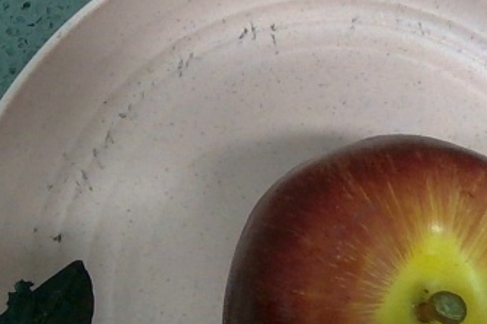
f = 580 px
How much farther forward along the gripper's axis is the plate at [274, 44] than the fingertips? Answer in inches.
roughly 4.1 inches
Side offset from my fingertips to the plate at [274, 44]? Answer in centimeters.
left 1.1 centimeters
